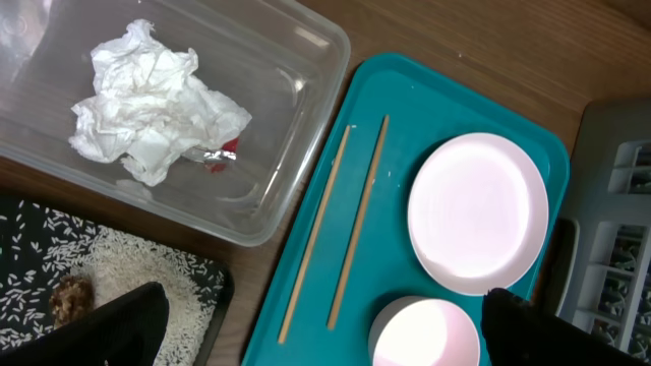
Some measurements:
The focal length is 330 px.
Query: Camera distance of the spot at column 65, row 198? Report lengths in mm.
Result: It's 306 millimeters away.
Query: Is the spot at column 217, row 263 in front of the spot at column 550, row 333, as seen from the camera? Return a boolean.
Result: False
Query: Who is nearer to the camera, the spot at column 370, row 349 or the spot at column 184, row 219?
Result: That's the spot at column 184, row 219.
